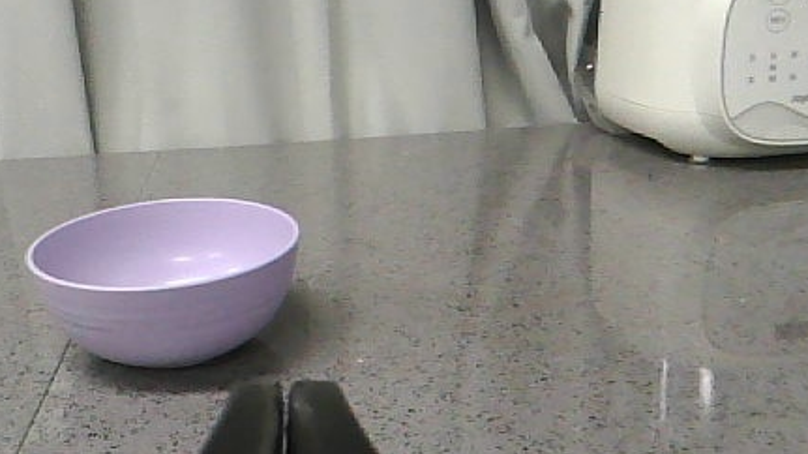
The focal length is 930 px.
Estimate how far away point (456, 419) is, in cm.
39.7
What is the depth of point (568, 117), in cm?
91.2
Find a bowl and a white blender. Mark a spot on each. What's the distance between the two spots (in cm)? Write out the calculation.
Bowl: pixel (190, 295), depth ≈ 40.4 cm
White blender: pixel (745, 21), depth ≈ 67.1 cm
Gap across the image ≈ 40.8 cm
Depth gap = 67.1 - 40.4 = 26.7 cm
Total distance = sqrt(gap across the image^2 + depth gap^2) = sqrt(40.8^2 + 26.7^2) = 48.8 cm
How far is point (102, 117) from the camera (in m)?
0.91
